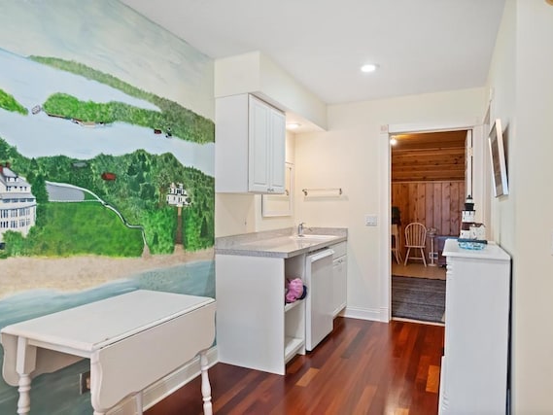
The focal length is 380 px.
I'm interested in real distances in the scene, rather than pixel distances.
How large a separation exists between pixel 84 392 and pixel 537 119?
261 cm

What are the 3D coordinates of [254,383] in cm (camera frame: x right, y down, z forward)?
(-15, 120, 257)

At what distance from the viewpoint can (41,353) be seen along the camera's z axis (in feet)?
5.47

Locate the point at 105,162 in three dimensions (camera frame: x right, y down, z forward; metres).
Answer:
(-0.94, -0.25, 2.07)

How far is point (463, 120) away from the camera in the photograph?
3667 millimetres

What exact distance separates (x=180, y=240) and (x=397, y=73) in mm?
2285

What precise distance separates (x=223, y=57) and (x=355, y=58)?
102cm

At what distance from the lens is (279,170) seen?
331 centimetres

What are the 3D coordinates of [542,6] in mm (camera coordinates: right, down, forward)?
(1215, -918, 1705)

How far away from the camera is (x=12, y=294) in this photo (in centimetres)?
164

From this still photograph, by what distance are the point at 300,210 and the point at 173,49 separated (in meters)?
2.36

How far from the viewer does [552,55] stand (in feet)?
5.54

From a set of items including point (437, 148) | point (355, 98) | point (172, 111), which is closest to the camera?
point (172, 111)

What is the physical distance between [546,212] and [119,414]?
2.40 meters

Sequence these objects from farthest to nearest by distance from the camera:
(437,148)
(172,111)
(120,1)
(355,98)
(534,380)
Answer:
(437,148) > (355,98) > (172,111) > (120,1) > (534,380)

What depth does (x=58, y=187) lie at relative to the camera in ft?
6.00

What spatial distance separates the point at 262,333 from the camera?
2.75 m

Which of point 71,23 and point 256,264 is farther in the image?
point 256,264

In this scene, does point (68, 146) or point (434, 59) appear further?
point (434, 59)

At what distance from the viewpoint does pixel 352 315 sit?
411 cm

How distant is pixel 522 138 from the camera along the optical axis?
68.2 inches

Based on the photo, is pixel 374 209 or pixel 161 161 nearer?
pixel 161 161

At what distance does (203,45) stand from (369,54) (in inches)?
48.7
